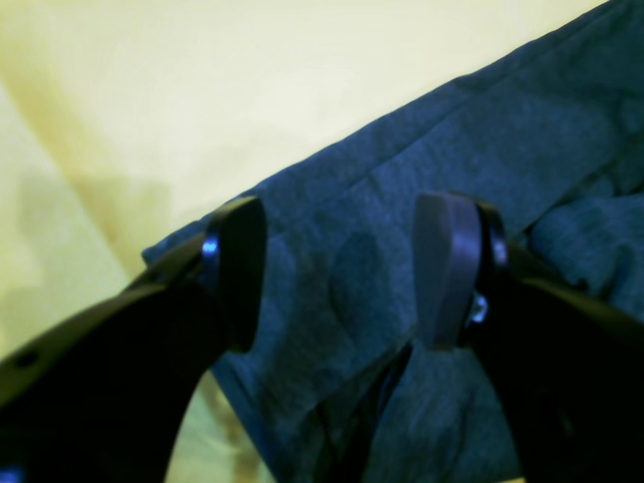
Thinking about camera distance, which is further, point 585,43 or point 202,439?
point 585,43

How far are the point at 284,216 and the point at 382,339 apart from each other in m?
0.066

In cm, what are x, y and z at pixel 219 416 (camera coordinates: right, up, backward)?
(-3.8, -6.6, -13.9)

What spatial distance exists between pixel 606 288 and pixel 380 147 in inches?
4.99

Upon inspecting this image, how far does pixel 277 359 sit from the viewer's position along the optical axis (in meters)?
0.143

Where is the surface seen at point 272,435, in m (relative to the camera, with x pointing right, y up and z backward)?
(-0.019, -0.074, -0.139)

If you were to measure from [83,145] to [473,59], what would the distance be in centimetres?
18.6

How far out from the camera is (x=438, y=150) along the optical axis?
0.170 m

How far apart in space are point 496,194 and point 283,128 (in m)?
0.106

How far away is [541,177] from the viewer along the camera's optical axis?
18.1 cm

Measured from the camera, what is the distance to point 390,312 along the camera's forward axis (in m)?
0.155

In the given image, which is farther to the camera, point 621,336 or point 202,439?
point 202,439

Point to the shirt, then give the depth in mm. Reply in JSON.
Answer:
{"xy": [515, 135], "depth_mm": 182}

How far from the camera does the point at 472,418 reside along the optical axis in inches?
6.23

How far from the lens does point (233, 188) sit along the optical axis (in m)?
0.151

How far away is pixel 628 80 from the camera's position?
0.212 metres

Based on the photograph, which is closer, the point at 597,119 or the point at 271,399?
the point at 271,399

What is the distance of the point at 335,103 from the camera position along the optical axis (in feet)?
0.541
